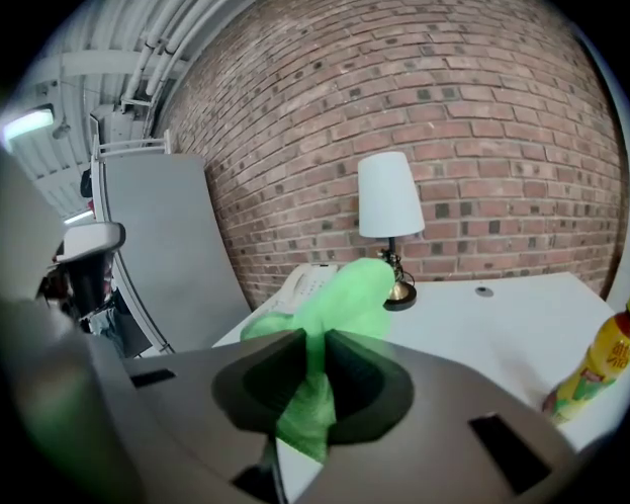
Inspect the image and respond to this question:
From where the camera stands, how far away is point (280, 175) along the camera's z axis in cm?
55.4

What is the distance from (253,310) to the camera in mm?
1022

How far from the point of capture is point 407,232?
0.278 metres

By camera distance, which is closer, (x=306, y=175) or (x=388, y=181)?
(x=388, y=181)

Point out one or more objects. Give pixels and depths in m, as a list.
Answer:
- green cloth (342, 297): 0.114 m

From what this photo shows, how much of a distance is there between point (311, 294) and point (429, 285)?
1.267 feet

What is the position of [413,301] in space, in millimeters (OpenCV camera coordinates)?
(261, 131, 353)

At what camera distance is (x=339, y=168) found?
0.453 metres

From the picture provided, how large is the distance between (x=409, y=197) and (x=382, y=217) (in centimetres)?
6.8

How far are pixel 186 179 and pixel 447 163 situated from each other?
1049 millimetres

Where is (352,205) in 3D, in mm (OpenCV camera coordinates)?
(122, -151, 479)

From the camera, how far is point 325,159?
46.2cm

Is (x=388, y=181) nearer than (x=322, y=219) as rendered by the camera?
Yes

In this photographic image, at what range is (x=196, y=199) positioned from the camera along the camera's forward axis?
2.112 feet

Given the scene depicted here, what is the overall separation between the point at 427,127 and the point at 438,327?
20.93 inches

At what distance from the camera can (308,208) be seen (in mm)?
553

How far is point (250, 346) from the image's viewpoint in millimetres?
70

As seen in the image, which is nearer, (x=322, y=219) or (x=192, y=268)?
(x=322, y=219)
